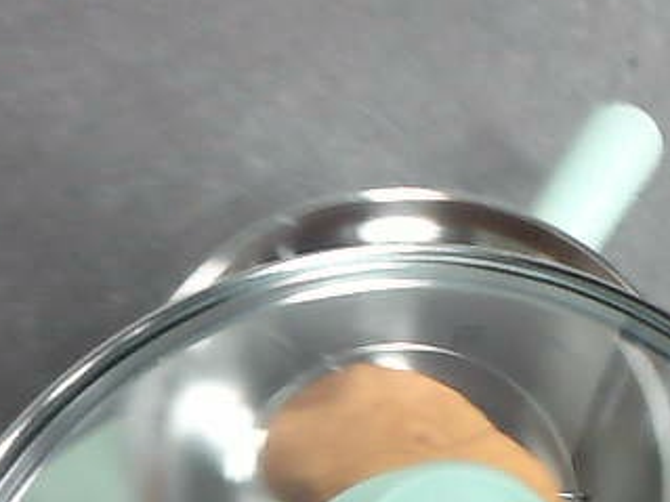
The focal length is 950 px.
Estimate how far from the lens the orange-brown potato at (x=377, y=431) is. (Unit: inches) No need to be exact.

7 in

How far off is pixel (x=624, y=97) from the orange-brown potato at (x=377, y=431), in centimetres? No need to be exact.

38 cm

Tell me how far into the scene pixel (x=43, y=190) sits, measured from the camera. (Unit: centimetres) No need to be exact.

46 cm

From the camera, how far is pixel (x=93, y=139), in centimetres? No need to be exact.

48 cm

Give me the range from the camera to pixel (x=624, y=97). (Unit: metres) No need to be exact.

0.51 m

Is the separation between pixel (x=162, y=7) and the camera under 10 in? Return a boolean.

False

